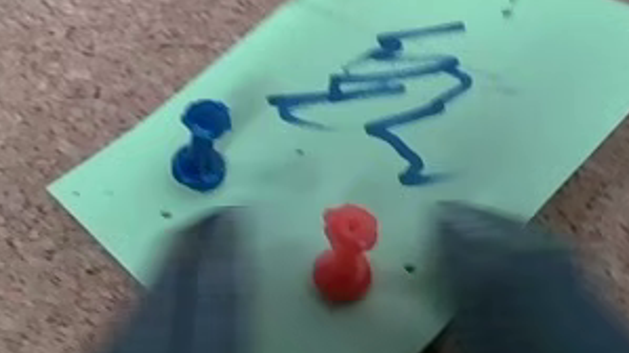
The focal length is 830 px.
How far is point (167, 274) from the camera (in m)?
0.090
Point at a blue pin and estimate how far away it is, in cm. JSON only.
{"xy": [196, 167], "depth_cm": 11.2}
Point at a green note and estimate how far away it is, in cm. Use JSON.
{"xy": [436, 72], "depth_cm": 11.9}
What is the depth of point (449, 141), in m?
0.113
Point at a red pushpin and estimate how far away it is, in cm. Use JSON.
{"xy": [341, 274], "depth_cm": 10.1}
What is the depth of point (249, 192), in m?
0.112
